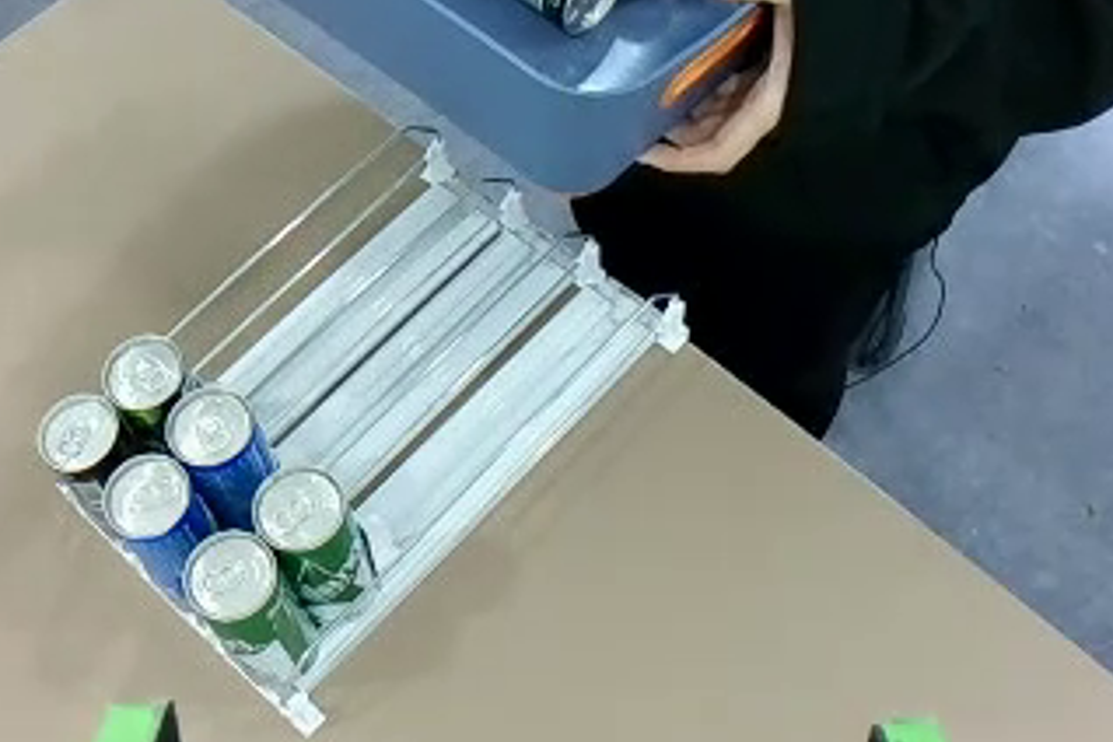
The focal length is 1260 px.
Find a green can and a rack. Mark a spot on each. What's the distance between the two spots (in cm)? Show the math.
Green can: at (306, 519), depth ≈ 67.6 cm
Rack: at (414, 341), depth ≈ 88.5 cm
Difference across the image ≈ 11.5 cm
Depth difference = 88.5 - 67.6 = 20.9 cm
Straight-line distance = sqrt(difference across the image^2 + depth difference^2) = sqrt(11.5^2 + 20.9^2) = 23.9 cm
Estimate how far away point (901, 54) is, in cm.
61.1
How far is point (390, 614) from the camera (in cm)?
79.4
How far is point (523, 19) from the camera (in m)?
0.69
